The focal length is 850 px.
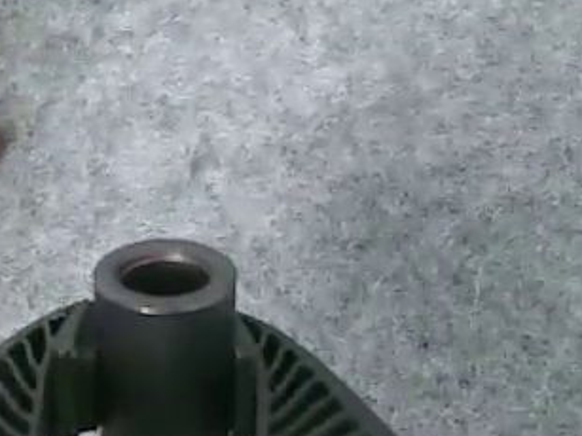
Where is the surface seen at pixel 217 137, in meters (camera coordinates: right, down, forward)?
(-0.022, -0.024, 0.256)

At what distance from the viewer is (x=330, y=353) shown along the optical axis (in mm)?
228

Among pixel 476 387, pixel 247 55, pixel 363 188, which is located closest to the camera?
pixel 476 387

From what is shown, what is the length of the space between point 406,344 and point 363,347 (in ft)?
0.04

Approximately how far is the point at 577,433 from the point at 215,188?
0.11 m

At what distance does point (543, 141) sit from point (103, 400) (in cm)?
16.3

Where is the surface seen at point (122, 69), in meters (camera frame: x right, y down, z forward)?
(-0.054, -0.048, 0.270)

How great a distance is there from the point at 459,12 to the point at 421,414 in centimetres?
12.0

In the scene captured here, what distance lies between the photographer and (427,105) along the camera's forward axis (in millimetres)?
251

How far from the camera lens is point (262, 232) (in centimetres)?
24.3

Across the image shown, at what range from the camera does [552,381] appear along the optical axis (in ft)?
0.72

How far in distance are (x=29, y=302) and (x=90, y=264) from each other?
0.02 m

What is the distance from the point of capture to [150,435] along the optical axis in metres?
0.12

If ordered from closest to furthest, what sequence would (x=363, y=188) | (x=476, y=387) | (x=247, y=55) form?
(x=476, y=387) → (x=363, y=188) → (x=247, y=55)

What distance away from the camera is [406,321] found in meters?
0.23

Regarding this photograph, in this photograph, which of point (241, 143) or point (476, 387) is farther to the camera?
point (241, 143)

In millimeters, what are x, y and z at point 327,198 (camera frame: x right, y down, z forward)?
(10, -6, 244)

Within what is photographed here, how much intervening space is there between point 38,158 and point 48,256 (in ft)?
0.11

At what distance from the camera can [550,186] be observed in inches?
9.34

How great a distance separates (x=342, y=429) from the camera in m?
0.10

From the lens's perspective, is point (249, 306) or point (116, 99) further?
point (116, 99)

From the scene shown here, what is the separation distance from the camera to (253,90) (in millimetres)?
260

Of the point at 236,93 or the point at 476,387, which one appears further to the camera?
the point at 236,93
